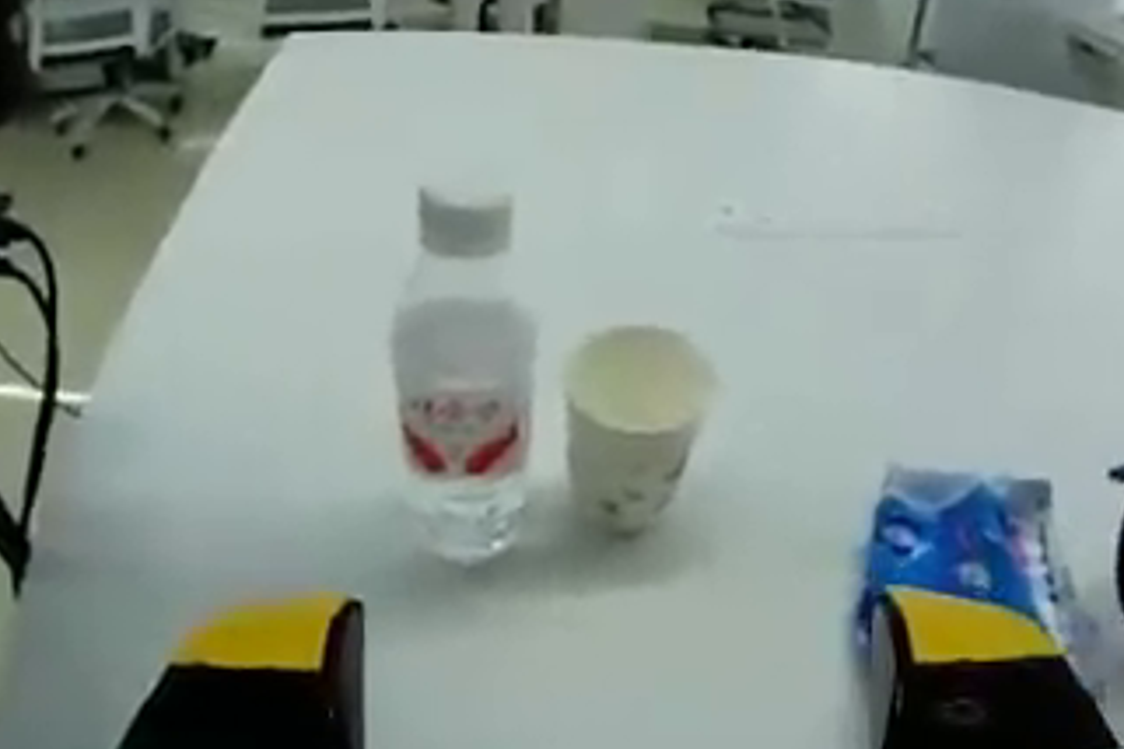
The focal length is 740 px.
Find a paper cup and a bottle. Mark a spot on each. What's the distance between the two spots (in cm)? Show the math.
Paper cup: pixel (642, 386), depth ≈ 32.2 cm
Bottle: pixel (463, 337), depth ≈ 25.5 cm
Gap across the image ≈ 7.0 cm
Depth gap = 32.2 − 25.5 = 6.7 cm
Straight-line distance = √(gap across the image² + depth gap²) = √(7.0² + 6.7²) = 9.7 cm
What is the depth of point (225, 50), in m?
3.291
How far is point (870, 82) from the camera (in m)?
1.129
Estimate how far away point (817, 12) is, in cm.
314.3
